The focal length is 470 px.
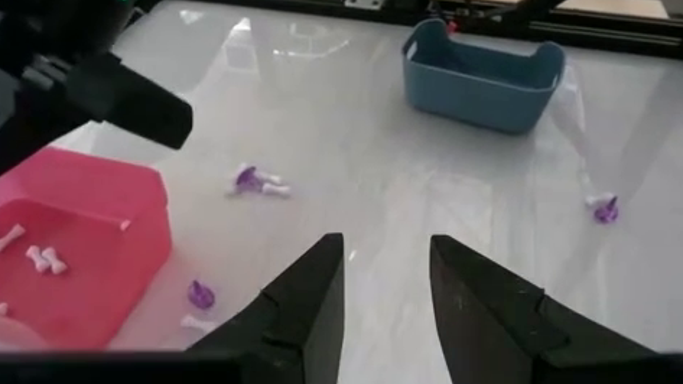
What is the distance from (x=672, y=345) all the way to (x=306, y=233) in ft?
0.875

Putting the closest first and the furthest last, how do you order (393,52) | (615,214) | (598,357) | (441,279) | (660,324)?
(598,357)
(441,279)
(660,324)
(615,214)
(393,52)

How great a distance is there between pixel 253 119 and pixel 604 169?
0.342 m

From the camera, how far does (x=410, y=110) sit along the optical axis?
1.607 feet

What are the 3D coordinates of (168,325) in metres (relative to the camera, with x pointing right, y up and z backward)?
(-0.119, -0.091, -0.324)

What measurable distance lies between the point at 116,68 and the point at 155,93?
0.020m

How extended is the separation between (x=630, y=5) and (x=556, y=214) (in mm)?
449

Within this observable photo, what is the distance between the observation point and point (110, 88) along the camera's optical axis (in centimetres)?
21.2

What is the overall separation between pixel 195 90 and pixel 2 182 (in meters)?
0.205

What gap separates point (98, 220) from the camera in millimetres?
385

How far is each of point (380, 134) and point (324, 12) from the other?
266mm

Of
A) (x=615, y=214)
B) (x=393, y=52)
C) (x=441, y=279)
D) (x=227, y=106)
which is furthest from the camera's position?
(x=393, y=52)

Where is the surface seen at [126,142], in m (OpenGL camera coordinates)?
(-0.211, 0.049, -0.457)

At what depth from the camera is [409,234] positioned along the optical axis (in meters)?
0.377

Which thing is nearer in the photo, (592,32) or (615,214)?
(615,214)

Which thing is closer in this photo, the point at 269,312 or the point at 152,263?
the point at 269,312

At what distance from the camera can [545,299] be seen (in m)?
0.074

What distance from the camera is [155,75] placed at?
1.766ft

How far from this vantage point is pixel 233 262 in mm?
360

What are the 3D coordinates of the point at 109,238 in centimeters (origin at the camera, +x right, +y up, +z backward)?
(-18.4, -3.7, -37.2)

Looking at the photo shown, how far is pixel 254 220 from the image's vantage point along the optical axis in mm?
389

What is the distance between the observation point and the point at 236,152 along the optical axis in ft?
1.464
